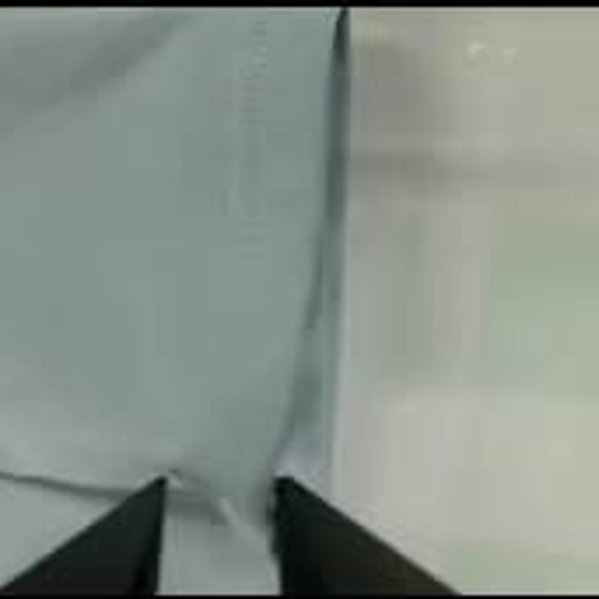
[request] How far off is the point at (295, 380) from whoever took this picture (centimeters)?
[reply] 19.2 cm
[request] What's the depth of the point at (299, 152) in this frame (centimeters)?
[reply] 18.0 cm
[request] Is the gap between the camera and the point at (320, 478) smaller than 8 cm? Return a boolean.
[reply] False
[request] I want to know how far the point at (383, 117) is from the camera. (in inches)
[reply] 7.1 in
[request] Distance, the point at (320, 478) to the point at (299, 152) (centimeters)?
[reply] 8.0 cm
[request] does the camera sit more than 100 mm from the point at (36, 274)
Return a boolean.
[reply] True
